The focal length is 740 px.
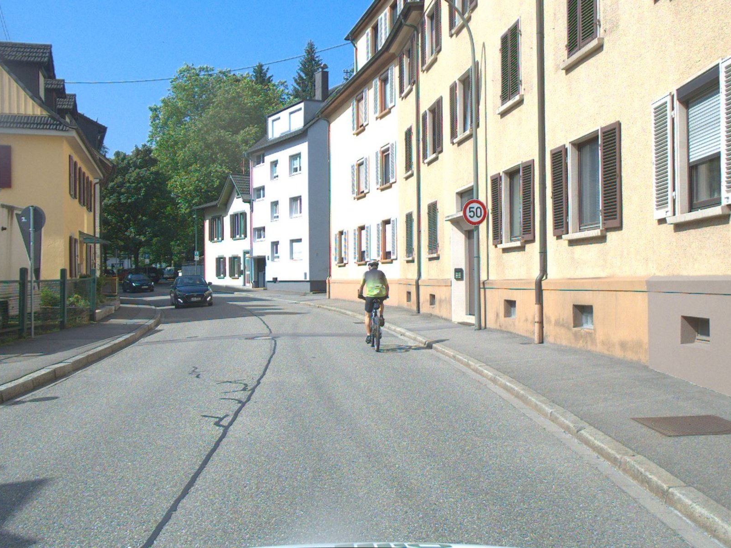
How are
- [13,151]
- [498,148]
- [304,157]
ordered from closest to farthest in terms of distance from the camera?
[498,148] < [13,151] < [304,157]

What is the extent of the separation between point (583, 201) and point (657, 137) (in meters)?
2.91

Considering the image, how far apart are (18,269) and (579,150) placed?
48.4ft

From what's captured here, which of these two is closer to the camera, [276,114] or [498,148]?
[498,148]

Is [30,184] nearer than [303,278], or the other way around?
[30,184]

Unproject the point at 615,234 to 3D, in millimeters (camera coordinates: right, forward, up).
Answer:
(3837, 11389, 581)

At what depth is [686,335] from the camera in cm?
921

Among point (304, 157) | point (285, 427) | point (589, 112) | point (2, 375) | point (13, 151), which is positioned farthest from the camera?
point (304, 157)

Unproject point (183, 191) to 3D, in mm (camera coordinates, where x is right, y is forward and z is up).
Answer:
(-18284, 73703, 7873)

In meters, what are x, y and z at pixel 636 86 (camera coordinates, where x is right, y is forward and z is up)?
(3.90, 10.70, 2.57)

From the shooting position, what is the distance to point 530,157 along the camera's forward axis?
14846 millimetres

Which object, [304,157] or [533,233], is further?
[304,157]

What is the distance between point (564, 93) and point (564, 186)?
62.6 inches

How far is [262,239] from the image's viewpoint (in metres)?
55.9

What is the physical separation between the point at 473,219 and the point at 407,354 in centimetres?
465

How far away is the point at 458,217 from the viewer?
1735 cm

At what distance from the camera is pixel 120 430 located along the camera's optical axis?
7518 mm

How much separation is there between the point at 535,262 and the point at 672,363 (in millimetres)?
5299

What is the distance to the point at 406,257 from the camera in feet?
88.6

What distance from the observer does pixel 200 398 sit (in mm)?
9130

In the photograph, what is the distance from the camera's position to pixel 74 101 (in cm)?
3118

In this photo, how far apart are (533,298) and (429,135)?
1001 centimetres

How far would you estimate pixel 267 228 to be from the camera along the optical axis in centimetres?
5465
